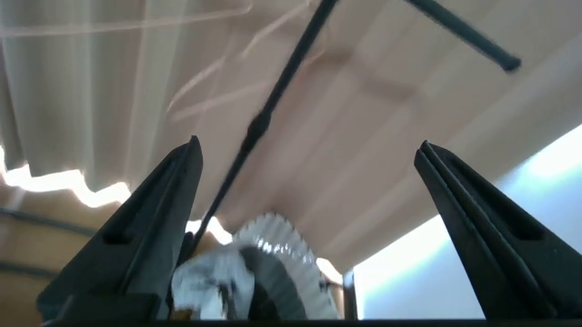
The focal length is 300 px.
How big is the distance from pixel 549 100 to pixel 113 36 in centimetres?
112.6

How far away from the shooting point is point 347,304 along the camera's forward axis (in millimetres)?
1281

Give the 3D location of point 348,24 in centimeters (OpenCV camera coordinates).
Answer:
(14.2, -33.2, 69.2)

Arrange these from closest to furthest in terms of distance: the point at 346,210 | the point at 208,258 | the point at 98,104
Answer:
the point at 208,258, the point at 98,104, the point at 346,210

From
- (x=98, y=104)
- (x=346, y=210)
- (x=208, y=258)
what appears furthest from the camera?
(x=346, y=210)

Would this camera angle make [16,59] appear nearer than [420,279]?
Yes

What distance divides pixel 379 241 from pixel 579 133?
72.8cm

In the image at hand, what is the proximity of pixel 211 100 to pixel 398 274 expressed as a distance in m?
0.92

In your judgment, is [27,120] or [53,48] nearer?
[53,48]

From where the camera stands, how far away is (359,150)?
3.318 ft

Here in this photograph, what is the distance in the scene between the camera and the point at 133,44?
2.298 feet

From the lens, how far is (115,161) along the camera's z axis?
1027 millimetres

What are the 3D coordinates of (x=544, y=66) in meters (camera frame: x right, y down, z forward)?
(0.632, -0.245, 0.718)

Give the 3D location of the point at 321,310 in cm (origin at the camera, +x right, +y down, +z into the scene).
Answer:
(9.0, 39.5, 80.3)

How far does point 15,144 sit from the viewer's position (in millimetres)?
951

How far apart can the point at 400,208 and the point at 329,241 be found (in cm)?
37.2

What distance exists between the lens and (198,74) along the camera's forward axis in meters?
0.77

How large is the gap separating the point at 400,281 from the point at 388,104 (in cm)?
66.7

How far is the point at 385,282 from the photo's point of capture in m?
1.16

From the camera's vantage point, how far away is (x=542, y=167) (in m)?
0.86

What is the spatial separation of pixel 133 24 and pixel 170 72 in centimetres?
13.5

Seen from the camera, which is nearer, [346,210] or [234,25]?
[234,25]

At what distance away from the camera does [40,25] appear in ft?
2.16
